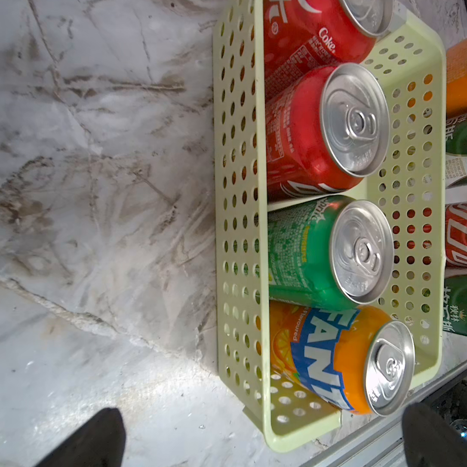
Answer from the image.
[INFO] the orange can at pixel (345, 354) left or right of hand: right
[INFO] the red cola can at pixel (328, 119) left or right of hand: right
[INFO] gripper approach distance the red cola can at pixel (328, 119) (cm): 9.7
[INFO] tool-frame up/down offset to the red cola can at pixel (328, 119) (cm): 8.0 up
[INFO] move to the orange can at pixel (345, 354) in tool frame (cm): 4.8 right, 3.5 down, 6.4 forward
